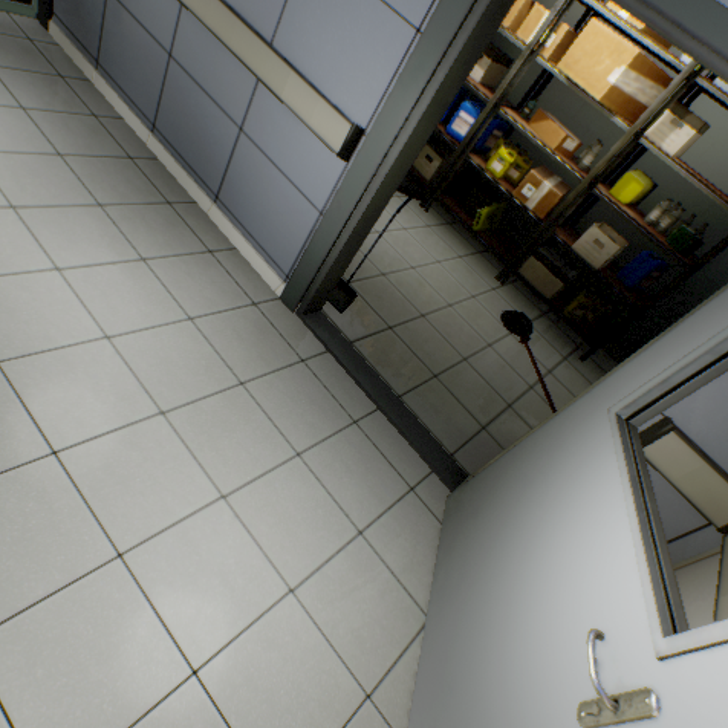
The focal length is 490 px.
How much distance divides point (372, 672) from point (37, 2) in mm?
5467

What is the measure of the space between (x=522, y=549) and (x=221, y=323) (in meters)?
1.97

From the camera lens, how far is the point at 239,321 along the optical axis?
293 cm

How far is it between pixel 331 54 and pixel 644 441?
2426mm

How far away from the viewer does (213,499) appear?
2062 millimetres

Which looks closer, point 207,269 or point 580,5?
point 207,269

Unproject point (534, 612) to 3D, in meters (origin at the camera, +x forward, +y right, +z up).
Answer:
(1.67, 0.57, -0.85)

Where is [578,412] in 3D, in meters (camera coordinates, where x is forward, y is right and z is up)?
(2.21, 0.91, -0.22)

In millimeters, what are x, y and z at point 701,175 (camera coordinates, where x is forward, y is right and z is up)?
(5052, 3086, 1718)

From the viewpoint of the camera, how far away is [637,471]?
1748 mm

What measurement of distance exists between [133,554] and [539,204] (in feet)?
16.1

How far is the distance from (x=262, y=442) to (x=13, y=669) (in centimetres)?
133

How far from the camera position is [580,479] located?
191cm

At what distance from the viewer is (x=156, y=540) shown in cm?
181

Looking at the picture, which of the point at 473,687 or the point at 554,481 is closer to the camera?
the point at 473,687

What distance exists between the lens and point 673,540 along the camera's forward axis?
2.30m

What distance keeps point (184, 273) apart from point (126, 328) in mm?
652

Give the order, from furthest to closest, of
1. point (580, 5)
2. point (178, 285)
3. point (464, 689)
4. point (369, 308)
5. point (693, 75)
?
point (580, 5) > point (693, 75) > point (369, 308) > point (178, 285) > point (464, 689)

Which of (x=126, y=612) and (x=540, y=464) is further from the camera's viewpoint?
(x=540, y=464)

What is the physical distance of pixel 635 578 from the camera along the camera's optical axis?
4.69 ft

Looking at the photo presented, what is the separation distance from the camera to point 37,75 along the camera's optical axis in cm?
355

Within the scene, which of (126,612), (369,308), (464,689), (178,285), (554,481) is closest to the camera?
(126,612)

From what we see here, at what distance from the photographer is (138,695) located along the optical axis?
4.77ft
